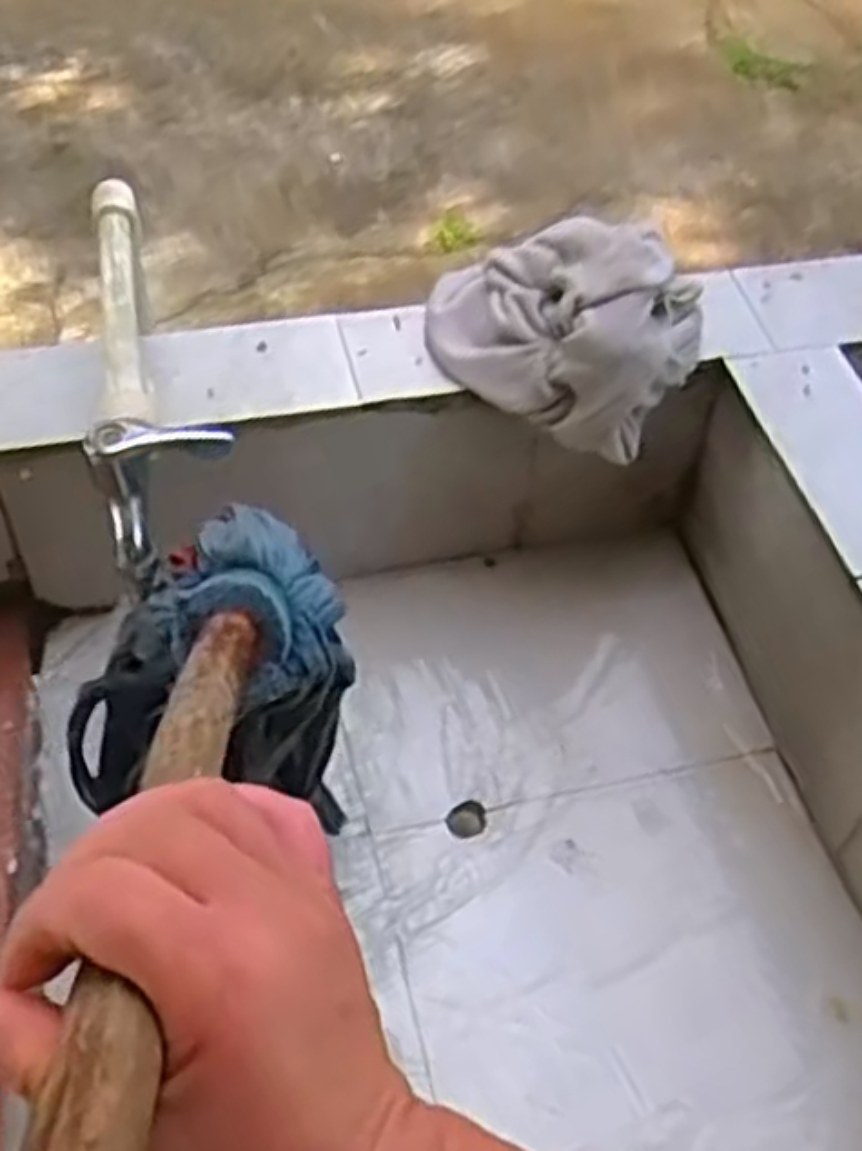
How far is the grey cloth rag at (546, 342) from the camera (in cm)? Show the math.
Edges: (424, 340), (702, 340)
Actual size: about 18.5 cm
Size in pixels = 702 - 424 = 278 px
Focal length: about 1210 px
Depth = focal length * actual size / size in pixels = 1210 * 18.5 / 278 = 80.5 cm
